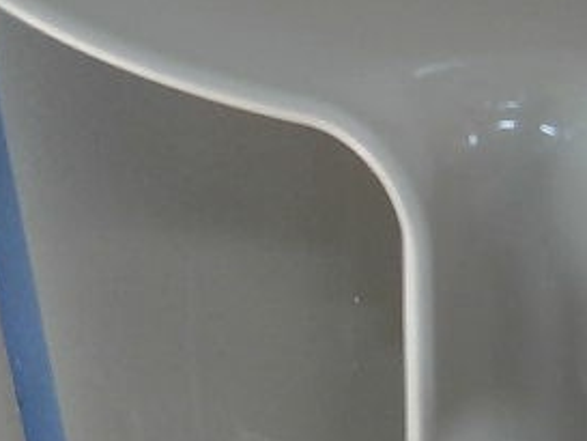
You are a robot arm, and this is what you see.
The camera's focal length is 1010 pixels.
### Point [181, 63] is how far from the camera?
Roughly 15.2 centimeters

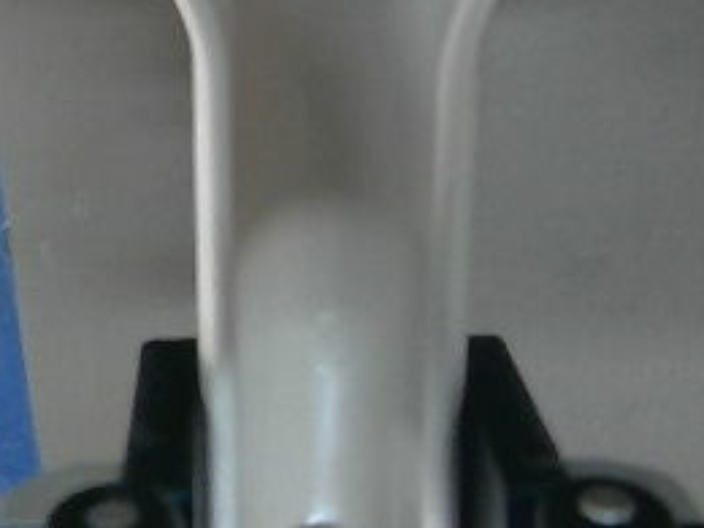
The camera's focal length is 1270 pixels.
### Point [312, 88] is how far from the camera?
Roughly 16.2 centimeters

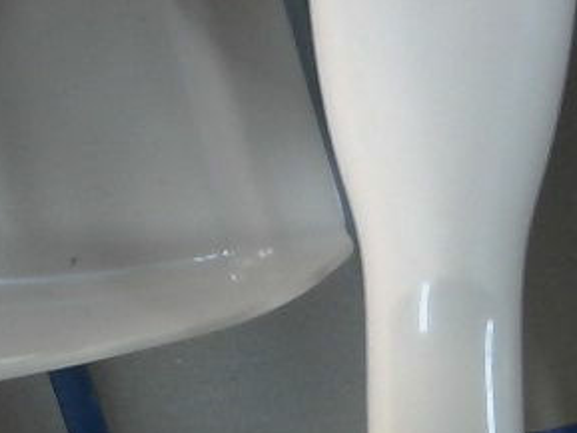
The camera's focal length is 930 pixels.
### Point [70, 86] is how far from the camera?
Roughly 21.4 centimeters

